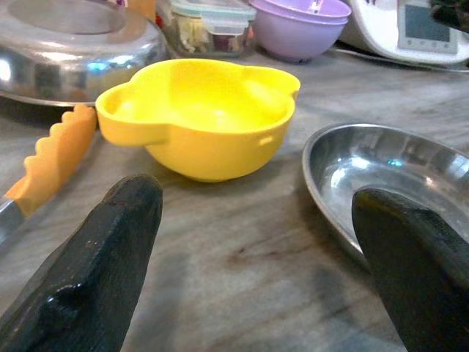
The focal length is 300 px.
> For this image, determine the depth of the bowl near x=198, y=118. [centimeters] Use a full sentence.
In camera coordinates, the bowl near x=198, y=118 has a depth of 23.6 centimeters.
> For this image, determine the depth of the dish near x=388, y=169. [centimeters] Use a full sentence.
In camera coordinates, the dish near x=388, y=169 has a depth of 22.2 centimeters.
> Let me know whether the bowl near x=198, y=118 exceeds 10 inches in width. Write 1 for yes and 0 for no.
0
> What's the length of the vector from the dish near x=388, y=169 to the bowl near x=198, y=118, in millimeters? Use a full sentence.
Measured in 3D, the distance from the dish near x=388, y=169 to the bowl near x=198, y=118 is 150 millimeters.
